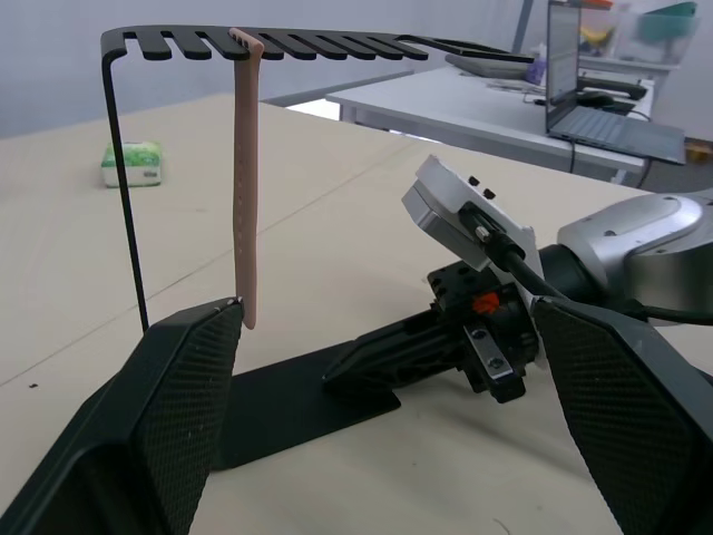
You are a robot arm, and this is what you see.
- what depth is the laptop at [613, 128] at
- Estimated at 875 millimeters.
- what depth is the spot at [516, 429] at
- Estimated at 232 millimeters.
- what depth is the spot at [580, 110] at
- Estimated at 979 millimeters.
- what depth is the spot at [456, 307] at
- Estimated at 204 millimeters.
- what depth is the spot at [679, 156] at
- Estimated at 766 millimeters.
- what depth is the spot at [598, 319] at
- Estimated at 78 millimeters.
